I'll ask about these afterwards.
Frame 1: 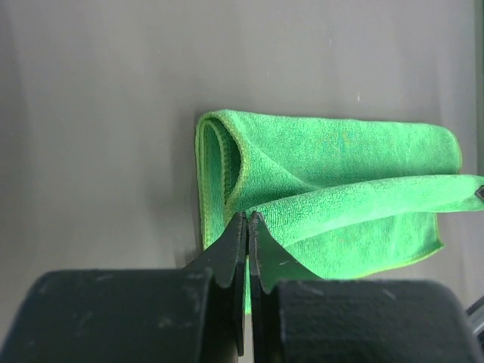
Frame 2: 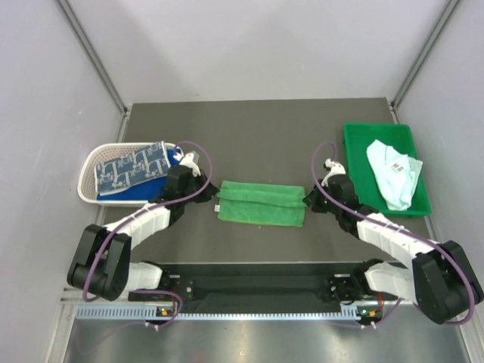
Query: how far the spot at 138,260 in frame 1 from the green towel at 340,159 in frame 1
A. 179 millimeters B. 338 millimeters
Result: A
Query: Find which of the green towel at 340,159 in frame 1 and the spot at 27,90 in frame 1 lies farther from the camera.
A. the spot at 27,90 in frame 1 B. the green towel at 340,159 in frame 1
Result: B
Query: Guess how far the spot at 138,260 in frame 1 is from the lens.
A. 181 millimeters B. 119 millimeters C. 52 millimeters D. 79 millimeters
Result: A
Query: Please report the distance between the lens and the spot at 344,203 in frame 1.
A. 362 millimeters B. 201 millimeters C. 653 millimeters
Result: B
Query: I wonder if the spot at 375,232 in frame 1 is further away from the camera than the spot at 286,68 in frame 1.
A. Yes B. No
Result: A
